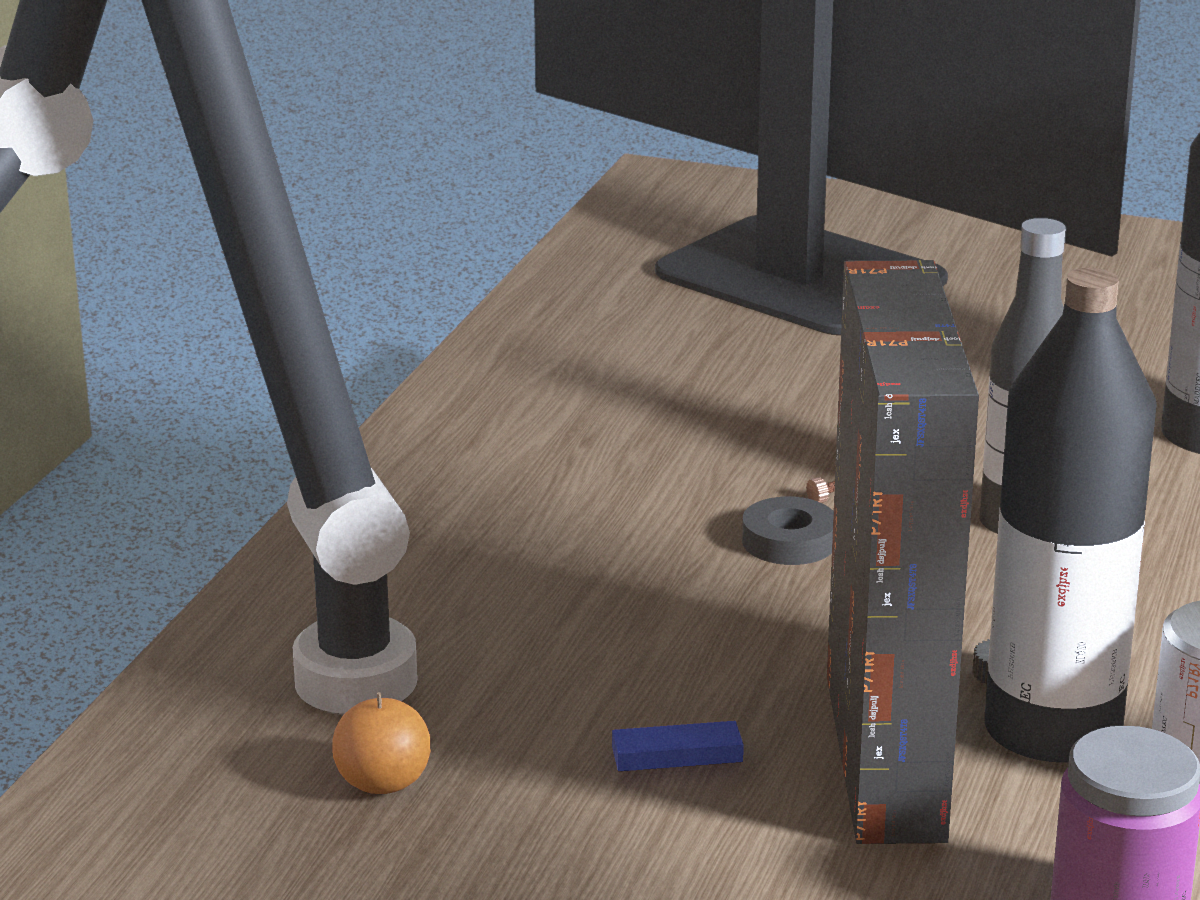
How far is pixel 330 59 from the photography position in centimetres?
568.3

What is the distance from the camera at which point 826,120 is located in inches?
89.12

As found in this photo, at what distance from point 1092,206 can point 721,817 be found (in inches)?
28.64

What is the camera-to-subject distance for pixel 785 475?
6.626ft

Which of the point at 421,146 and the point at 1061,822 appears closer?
the point at 1061,822

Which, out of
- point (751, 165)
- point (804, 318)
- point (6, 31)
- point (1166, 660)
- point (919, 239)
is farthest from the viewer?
point (751, 165)

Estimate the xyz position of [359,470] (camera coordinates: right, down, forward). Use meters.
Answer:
(-0.150, 0.013, 1.664)

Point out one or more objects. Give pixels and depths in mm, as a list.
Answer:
- box (899, 548): 1503 mm

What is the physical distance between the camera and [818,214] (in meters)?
2.297

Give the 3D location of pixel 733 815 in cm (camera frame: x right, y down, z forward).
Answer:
(8.1, 22.2, 162.2)

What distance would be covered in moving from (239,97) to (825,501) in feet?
2.066

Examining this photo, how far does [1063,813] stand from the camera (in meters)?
1.492

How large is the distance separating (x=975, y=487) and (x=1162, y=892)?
1.855 ft

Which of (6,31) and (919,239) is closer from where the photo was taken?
(919,239)

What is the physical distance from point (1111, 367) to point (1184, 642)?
17.1 centimetres

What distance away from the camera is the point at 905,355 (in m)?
1.505

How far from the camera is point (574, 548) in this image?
1920 millimetres

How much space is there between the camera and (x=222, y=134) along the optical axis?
60.30 inches
